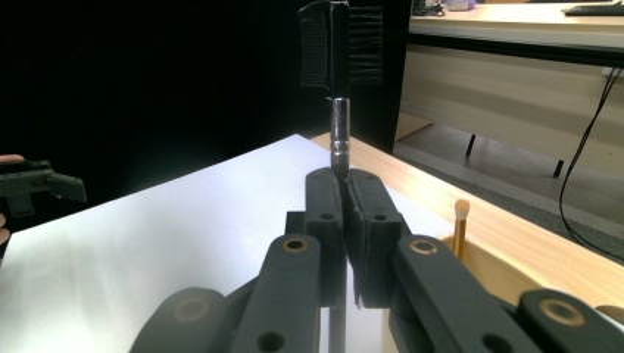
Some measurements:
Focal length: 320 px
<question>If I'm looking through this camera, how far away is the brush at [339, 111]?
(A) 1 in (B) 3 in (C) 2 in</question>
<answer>B</answer>
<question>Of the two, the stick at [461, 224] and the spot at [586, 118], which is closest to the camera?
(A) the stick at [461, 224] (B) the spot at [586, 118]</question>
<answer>A</answer>
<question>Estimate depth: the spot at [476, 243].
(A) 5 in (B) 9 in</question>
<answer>B</answer>
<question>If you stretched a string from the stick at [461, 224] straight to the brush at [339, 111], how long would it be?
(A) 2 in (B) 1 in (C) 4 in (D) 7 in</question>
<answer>D</answer>
